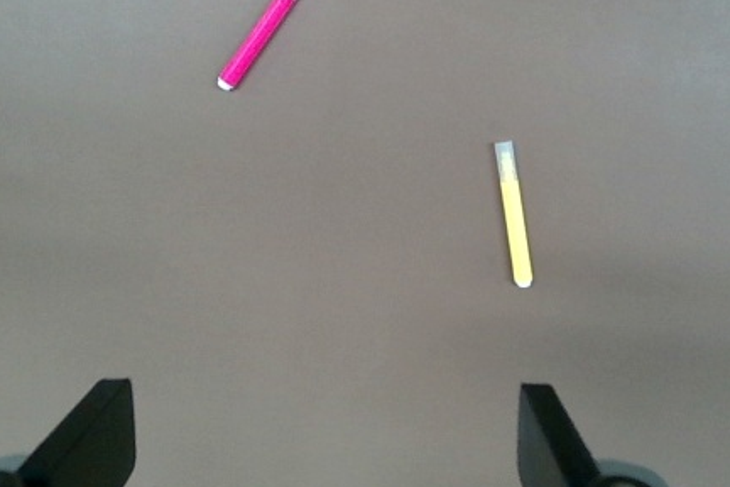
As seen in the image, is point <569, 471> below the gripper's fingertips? yes
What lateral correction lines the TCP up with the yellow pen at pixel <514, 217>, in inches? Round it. right: 5 in
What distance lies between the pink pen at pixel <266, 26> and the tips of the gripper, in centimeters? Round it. 44 cm
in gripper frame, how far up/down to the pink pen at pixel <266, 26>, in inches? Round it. up: 5 in
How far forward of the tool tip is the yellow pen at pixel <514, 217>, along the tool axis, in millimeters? 414 mm
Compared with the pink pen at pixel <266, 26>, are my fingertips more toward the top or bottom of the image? bottom
